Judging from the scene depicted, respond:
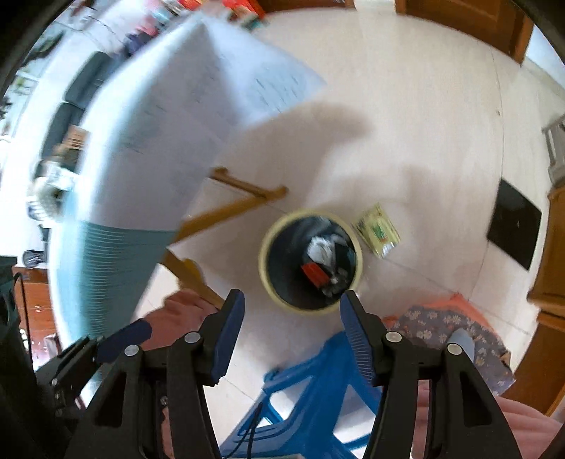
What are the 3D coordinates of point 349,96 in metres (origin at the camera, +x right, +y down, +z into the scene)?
(0.243, -0.626, 0.748)

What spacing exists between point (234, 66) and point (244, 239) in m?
0.69

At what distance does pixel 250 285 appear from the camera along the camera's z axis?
0.82m

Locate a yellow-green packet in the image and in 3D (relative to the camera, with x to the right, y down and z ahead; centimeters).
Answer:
[378, 231], at (27.7, -3.8, 66.0)

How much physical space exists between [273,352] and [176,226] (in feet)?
2.28

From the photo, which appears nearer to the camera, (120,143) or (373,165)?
(120,143)

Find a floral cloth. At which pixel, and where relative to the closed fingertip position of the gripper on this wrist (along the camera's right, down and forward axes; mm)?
[430,323], offset (265, 117, 205)

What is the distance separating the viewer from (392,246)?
648mm

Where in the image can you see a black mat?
(514, 228)

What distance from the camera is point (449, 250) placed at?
0.58m

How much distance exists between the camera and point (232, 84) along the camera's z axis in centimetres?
21.3

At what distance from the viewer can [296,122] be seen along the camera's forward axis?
817 mm

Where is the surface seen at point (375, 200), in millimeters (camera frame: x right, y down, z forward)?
(280, -144, 684)

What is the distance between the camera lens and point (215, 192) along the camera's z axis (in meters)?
0.93

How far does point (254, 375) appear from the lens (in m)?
0.80

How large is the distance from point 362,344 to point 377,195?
2.246 feet

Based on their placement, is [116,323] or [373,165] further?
[373,165]

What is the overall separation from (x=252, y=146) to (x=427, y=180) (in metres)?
0.72

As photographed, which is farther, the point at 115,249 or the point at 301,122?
the point at 301,122

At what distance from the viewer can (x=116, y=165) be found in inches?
5.77
